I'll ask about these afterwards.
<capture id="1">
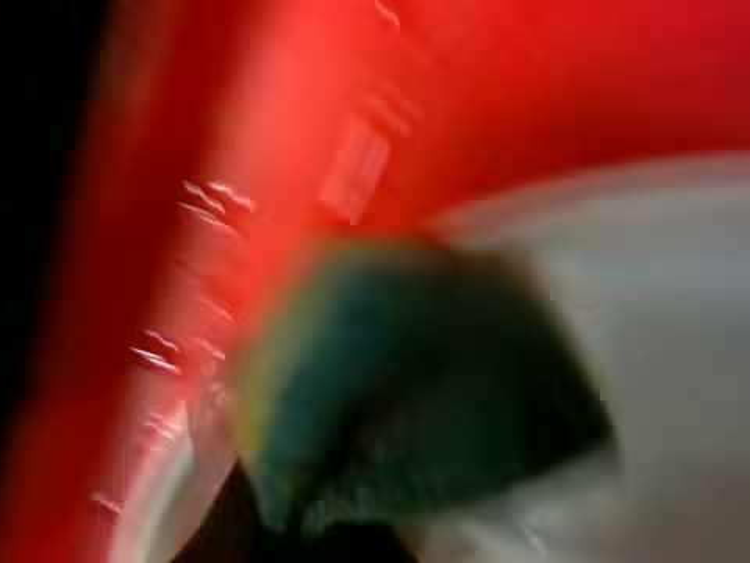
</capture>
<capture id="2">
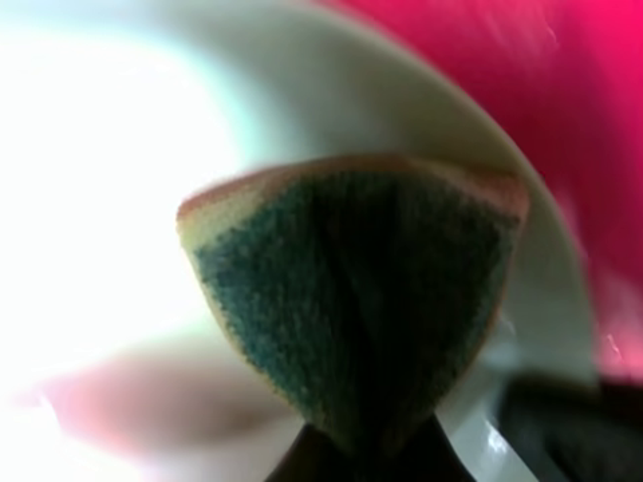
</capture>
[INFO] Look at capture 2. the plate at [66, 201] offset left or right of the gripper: left 0.05 metres
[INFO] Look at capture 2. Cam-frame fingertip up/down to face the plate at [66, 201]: up
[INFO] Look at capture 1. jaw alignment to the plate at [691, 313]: right 0.07 metres; up 0.03 metres
